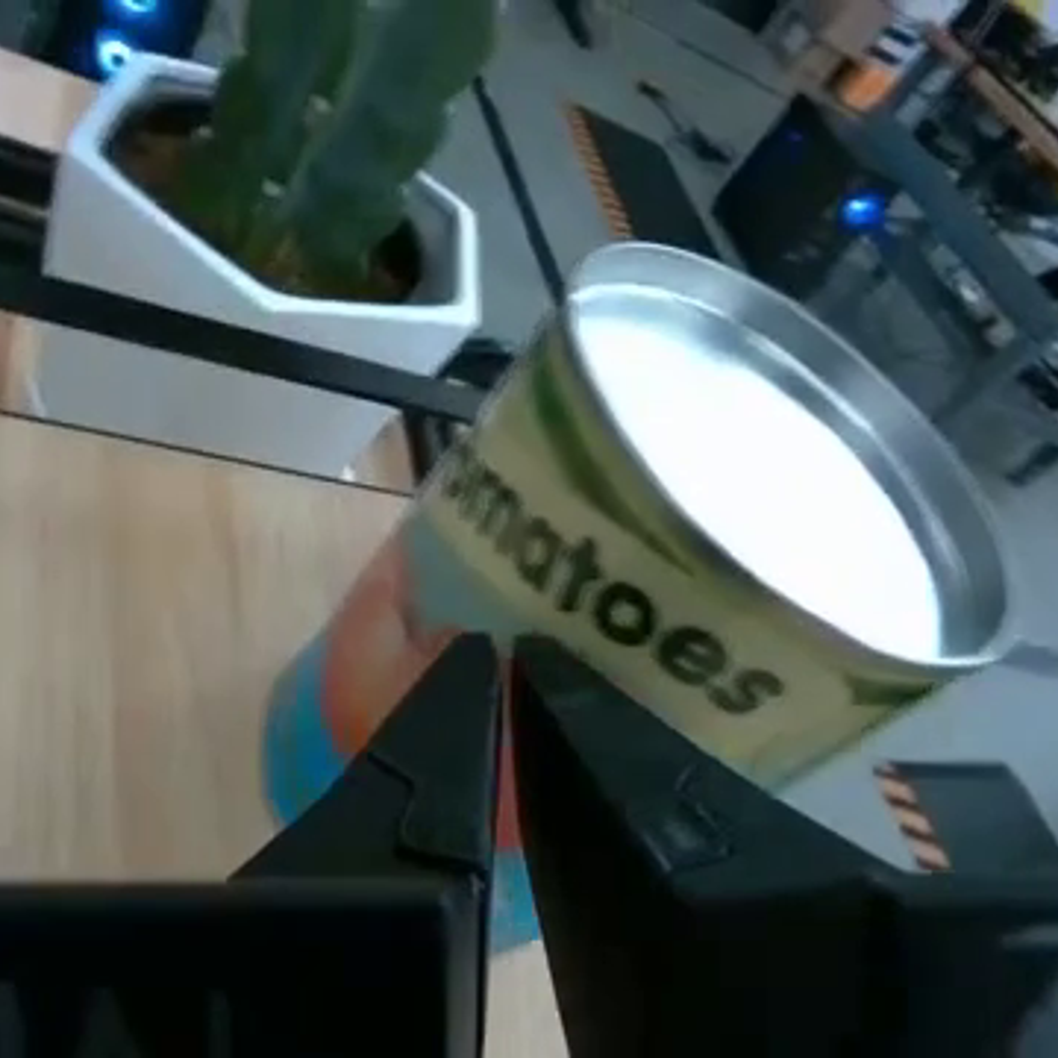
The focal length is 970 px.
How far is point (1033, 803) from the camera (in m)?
1.946
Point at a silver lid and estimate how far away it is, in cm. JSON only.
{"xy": [812, 483], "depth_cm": 13.4}
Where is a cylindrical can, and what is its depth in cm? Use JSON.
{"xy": [703, 509], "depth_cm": 11.7}
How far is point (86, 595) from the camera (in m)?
0.171
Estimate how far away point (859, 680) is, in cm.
11.0
